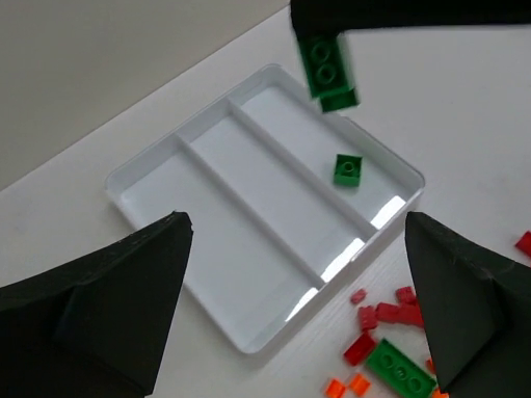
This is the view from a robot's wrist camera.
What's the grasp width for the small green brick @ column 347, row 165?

1.2 inches

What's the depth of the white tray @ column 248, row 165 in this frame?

20.0 inches

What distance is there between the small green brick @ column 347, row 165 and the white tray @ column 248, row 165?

4.8 inches

